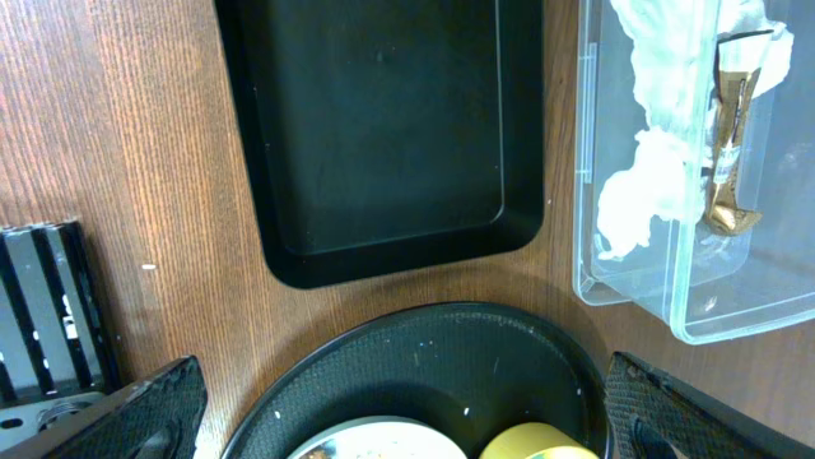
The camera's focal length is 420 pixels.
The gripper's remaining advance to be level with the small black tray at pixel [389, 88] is 0.22 m.
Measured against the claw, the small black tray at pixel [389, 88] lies left.
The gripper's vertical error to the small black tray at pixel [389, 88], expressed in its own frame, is 0.04 m up.
